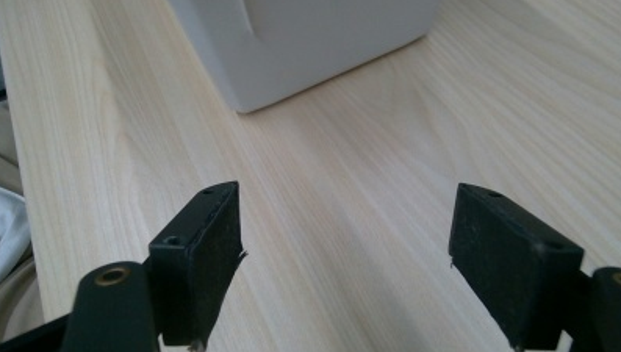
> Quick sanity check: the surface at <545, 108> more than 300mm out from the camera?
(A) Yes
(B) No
(B) No
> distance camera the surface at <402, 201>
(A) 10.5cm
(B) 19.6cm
(B) 19.6cm
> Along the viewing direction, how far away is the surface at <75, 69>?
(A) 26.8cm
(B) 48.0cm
(A) 26.8cm
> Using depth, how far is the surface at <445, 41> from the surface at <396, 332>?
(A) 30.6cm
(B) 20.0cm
(B) 20.0cm
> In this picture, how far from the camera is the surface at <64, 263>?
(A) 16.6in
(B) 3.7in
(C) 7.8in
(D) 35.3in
(C) 7.8in
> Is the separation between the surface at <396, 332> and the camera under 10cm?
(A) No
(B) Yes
(A) No
